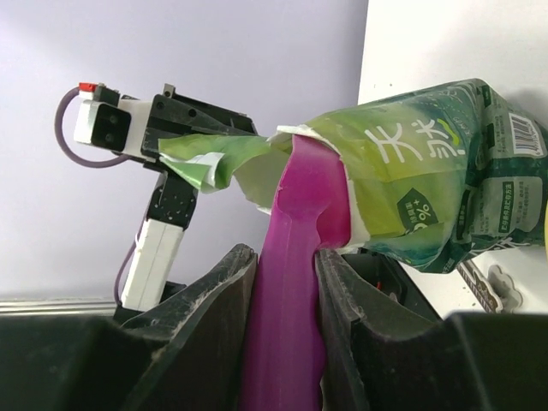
Estimate the camera's range to pixel (230, 279). Estimated at 3.8 inches.
Estimate the camera's range to pixel (121, 147). Estimated at 14.8 inches.
Estimate the camera's range to pixel (401, 138). Estimated at 8.9 inches.
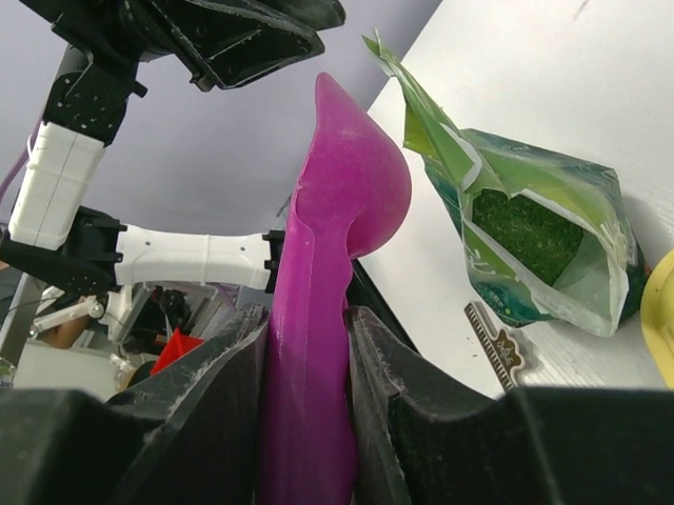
Estimate the camera's range to pixel (553, 119). Estimated at 20.7 inches.
Estimate the camera's range to pixel (205, 321). Estimated at 42.8 inches.
Estimate the camera's range to pixel (150, 108). Estimated at 28.8 inches.
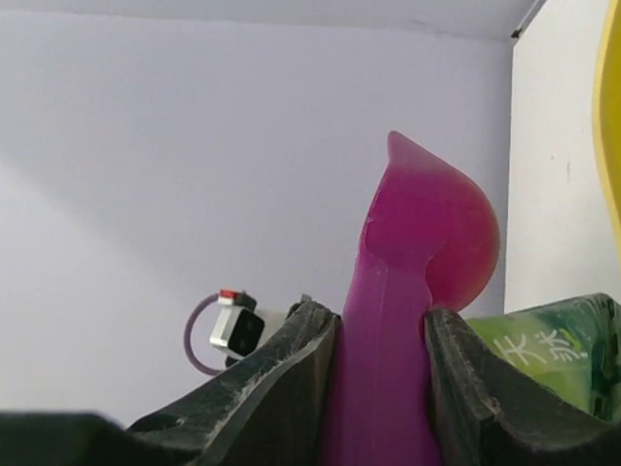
Estimate the camera's range to pixel (403, 309). Estimated at 5.0 inches.
Estimate the camera's range to pixel (28, 398). Estimated at 39.5 inches.
Estimate the camera's range to pixel (3, 290). Estimated at 40.1 inches.
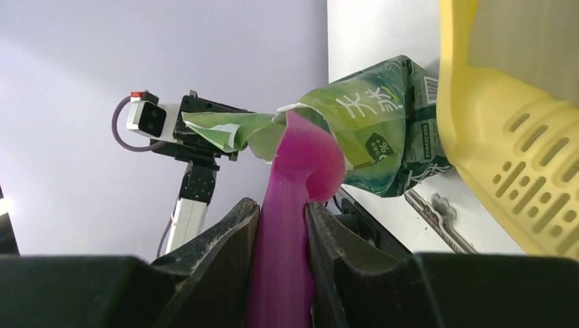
Estimate the camera's range to pixel (308, 238). Estimated at 4.3 inches.
Estimate the camera's range to pixel (119, 173). Estimated at 33.1 inches.
Estimate the camera's range to pixel (26, 54). Estimated at 29.3 inches.
